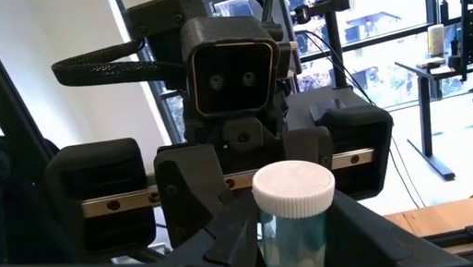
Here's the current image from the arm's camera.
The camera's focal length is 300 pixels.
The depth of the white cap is 0.094 m.
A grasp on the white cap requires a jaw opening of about 0.025 m.
